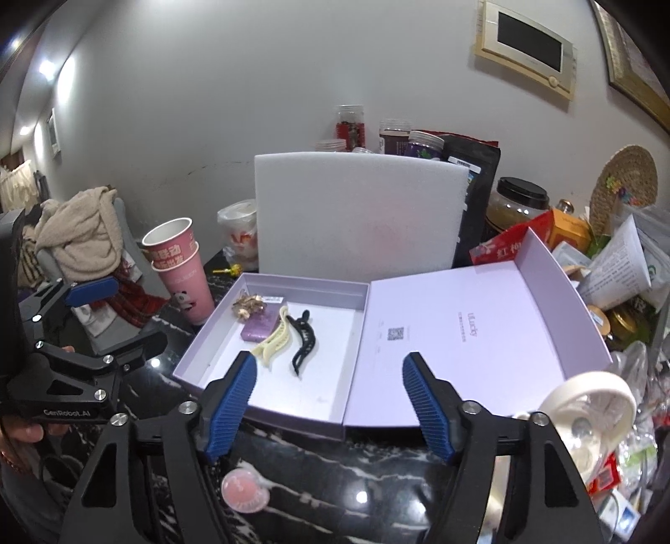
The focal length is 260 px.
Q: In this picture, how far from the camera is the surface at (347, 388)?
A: 0.309 m
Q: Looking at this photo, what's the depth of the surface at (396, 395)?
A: 0.224 m
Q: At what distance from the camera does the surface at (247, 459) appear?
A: 0.239 m
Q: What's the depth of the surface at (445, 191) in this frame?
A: 0.289 m
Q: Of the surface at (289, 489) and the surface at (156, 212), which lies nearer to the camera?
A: the surface at (289, 489)
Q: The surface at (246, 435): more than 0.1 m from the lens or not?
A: yes
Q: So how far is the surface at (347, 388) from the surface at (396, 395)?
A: 0.098 m
